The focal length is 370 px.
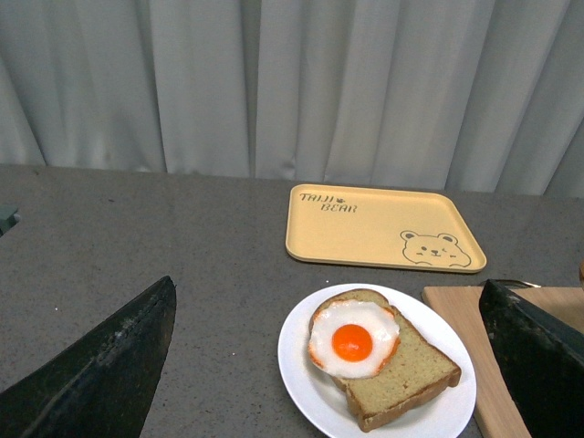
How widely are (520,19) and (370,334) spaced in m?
0.586

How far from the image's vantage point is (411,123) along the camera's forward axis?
2.251 ft

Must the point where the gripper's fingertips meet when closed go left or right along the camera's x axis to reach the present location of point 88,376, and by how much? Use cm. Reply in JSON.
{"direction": "left", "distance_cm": 4.6}

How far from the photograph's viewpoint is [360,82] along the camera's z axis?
24.61 inches

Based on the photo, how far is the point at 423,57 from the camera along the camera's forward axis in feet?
2.028

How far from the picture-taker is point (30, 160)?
0.752 m

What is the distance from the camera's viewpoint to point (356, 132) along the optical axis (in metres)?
0.686

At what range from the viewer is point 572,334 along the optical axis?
0.075m

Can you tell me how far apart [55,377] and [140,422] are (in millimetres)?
28

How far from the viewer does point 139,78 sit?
0.655m

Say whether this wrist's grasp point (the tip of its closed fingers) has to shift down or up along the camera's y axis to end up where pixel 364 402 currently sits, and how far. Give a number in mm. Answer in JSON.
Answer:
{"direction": "down", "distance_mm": 139}

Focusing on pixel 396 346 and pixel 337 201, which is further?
pixel 337 201

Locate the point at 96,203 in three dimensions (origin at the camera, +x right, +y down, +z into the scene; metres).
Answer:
(-0.354, -0.037, 0.656)

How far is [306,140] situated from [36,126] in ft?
1.771

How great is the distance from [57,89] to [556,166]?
98.8 centimetres

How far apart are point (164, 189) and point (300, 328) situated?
0.447m

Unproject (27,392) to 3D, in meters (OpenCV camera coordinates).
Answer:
(-0.044, 0.028, 0.060)

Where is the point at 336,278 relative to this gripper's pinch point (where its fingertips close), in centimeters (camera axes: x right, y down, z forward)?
(5.3, 5.8, 41.4)

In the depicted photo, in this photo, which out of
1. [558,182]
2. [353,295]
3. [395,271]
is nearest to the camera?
[353,295]

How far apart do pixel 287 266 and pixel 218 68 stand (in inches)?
14.60

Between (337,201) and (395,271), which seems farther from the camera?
(337,201)

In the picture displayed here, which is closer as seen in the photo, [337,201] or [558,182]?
[337,201]

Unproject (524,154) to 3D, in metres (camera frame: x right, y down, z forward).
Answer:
(0.477, -0.143, 0.740)

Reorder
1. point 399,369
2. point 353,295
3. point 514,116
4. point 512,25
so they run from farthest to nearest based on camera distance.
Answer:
1. point 514,116
2. point 512,25
3. point 353,295
4. point 399,369

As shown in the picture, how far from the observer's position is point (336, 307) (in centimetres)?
39.1

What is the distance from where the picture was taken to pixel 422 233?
62.4cm

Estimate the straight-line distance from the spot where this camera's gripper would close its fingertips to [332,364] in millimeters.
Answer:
275
